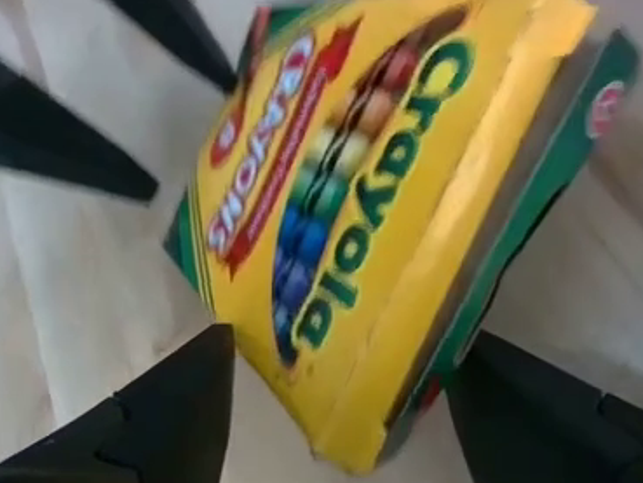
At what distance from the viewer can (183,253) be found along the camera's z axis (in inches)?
5.17

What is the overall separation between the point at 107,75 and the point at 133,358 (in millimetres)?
106

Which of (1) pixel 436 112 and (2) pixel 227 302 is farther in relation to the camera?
(2) pixel 227 302

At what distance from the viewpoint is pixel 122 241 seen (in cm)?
18.5

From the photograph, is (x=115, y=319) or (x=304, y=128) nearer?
(x=304, y=128)

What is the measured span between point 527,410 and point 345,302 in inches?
1.13

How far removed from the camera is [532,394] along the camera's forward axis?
0.252 feet

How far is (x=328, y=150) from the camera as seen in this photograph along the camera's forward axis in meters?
0.094

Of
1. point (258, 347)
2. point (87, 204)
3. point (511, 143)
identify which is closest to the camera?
point (511, 143)

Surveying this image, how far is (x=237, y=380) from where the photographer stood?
14.6 centimetres

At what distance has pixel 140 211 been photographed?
0.182 m

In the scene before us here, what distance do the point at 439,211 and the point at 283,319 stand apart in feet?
0.113

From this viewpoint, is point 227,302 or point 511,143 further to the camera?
point 227,302

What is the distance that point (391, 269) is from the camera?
7.9cm

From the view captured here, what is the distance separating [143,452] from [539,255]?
0.080 m

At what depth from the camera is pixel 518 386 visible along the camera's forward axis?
0.262 feet

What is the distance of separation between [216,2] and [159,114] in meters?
0.039

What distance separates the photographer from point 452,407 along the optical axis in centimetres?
10.3

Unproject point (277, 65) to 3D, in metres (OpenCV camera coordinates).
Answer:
(-0.009, -0.036, 0.117)

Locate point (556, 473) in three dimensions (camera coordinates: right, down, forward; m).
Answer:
(0.029, 0.029, 0.071)

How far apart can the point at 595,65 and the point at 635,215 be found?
3.7 cm

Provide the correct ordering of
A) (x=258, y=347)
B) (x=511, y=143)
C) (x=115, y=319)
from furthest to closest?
(x=115, y=319) > (x=258, y=347) > (x=511, y=143)

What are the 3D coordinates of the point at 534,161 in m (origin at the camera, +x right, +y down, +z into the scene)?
(0.027, -0.010, 0.073)
